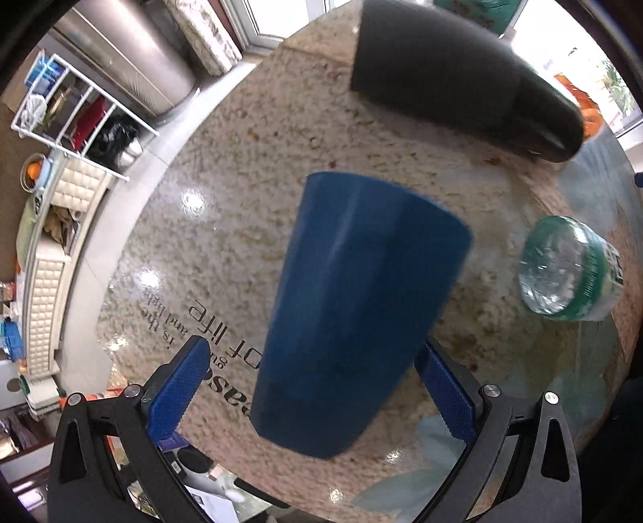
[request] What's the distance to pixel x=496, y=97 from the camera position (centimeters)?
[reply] 8.4 centimeters.
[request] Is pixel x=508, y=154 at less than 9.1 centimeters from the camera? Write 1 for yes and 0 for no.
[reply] 0
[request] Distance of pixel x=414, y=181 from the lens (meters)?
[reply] 0.141 meters.
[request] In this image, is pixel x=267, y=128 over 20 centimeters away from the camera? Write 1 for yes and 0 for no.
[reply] 0
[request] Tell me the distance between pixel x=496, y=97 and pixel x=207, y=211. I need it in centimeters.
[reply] 19.5 centimeters.
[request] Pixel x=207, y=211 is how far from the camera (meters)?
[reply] 0.153 meters.
